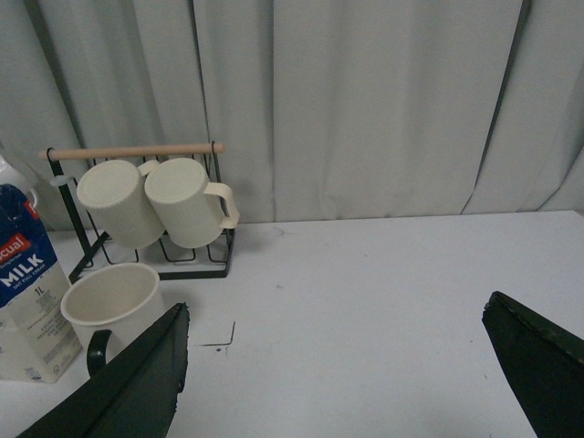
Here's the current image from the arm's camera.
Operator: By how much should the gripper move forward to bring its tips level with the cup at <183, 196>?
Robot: 30.6 centimetres.
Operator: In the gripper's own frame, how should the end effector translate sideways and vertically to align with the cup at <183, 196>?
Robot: 13.6 centimetres to the left, then 11.5 centimetres down.
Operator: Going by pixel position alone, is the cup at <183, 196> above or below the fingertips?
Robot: Above.
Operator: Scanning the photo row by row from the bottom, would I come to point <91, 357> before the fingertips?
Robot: Yes.
